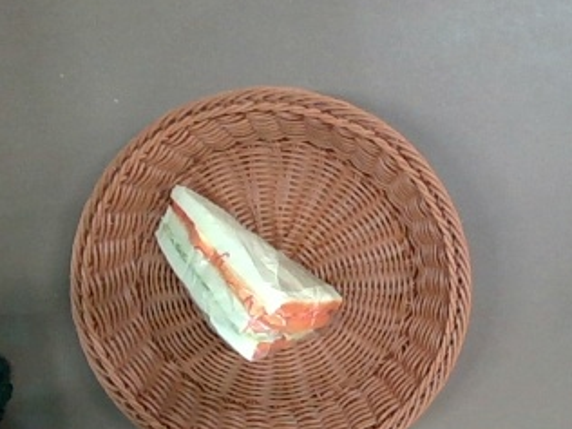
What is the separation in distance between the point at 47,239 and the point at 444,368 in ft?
1.07

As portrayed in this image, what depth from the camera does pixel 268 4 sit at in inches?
21.43

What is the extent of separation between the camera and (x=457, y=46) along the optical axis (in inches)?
21.14

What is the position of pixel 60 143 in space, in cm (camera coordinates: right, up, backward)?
(-17.2, 5.4, -56.9)

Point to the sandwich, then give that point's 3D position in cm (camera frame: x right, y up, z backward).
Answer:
[245, 279], at (-2.5, -4.3, -46.0)

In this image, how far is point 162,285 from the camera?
564 millimetres

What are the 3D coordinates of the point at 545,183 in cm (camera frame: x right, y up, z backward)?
(20.8, 2.5, -54.4)

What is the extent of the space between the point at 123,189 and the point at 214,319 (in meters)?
0.13

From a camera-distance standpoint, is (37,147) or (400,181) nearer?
(400,181)

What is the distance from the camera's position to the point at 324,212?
0.55 m

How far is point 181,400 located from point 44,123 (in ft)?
0.79

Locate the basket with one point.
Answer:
[381, 172]

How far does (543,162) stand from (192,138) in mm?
272

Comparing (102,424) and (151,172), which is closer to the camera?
(151,172)

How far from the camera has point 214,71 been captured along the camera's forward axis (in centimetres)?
55.4

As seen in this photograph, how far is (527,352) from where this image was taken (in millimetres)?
561

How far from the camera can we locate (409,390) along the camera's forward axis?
20.80 inches

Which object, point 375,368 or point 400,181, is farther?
point 375,368

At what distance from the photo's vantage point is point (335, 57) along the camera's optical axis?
1.789ft
